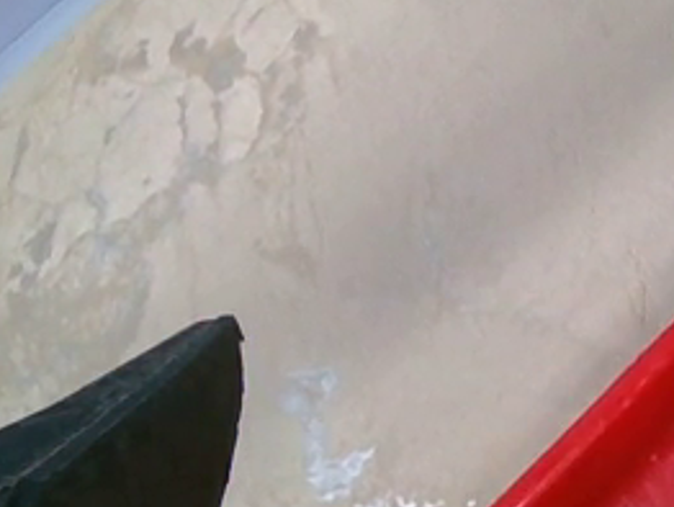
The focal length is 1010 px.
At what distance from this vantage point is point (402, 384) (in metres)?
0.434

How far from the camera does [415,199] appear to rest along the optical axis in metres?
0.448

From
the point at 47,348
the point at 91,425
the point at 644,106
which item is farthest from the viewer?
the point at 47,348

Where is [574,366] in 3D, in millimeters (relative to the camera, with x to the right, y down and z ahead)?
(96, 46, 400)

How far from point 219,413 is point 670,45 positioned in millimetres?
324

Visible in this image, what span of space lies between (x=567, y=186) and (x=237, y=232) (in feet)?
0.522

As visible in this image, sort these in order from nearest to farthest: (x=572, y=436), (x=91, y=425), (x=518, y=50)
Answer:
(x=91, y=425), (x=572, y=436), (x=518, y=50)

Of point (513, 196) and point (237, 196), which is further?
point (237, 196)

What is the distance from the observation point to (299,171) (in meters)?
0.478

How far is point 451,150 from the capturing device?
0.444m

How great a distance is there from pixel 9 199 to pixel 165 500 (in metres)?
0.459

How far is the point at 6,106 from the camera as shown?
0.570m

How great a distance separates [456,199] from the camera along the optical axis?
43.8cm

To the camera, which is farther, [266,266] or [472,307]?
[266,266]

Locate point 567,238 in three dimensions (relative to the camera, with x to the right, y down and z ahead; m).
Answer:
(0.096, -0.006, 0.411)

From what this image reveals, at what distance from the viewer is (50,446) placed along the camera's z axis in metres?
0.103

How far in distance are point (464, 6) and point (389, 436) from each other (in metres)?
0.194

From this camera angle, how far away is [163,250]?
1.654ft

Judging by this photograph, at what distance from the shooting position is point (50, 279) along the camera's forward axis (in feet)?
1.744

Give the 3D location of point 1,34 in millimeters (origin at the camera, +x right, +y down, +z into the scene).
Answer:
(-178, -120, 580)

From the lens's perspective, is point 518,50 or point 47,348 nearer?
point 518,50

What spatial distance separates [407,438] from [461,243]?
8.5 cm
